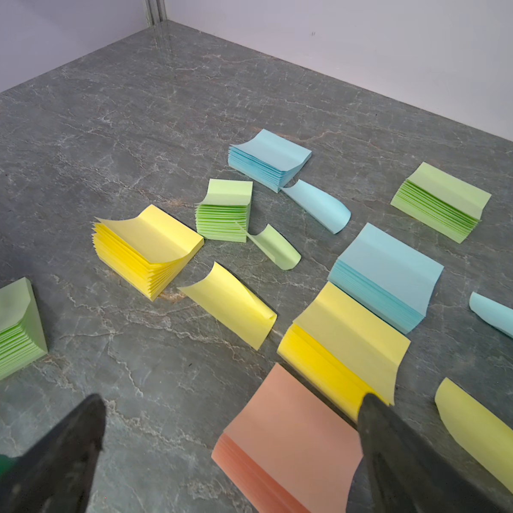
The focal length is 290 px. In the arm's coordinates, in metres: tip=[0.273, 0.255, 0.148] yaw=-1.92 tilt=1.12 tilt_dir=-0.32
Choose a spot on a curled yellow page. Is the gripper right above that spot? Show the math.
Curled yellow page: at (501, 451)
Spot straight below the gripper: (236, 446)
Offset right in the picture: about 0.179 m
Offset up in the picture: about 0.002 m
Picture right, in the arm's axes = (cos(yaw), sin(yaw)) = (cos(-1.92), sin(-1.92)) = (-0.342, -0.940)
Picture up, in the arm's axes = (-sin(yaw), cos(yaw)) = (0.940, -0.342)
Move = offset right * picture right + offset up * picture up = 0.179 * (-0.342, -0.940) + 0.002 * (0.940, -0.342) = (-0.059, -0.169) m
New position = tip + move = (0.273, 0.255) + (-0.059, -0.169) = (0.214, 0.086) m
Distance to move = sqrt((-0.059)^2 + (-0.169)^2) = 0.179 m
Lined up (within 0.02 m)? 0.179 >= 0.02, so no
